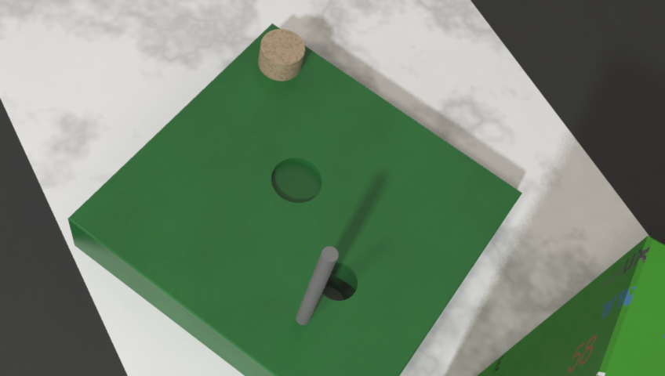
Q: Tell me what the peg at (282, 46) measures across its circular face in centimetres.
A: 1.7 cm
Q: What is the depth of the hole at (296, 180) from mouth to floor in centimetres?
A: 0.4 cm
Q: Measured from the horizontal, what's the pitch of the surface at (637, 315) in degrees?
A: 0 degrees
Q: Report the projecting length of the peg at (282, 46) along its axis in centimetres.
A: 1.1 cm
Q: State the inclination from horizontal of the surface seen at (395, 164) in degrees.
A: 0 degrees
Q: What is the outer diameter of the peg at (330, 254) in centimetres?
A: 0.5 cm
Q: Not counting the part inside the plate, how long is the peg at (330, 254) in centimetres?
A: 5.3 cm
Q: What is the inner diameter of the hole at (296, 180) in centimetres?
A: 1.9 cm
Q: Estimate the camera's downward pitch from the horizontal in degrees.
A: 60 degrees
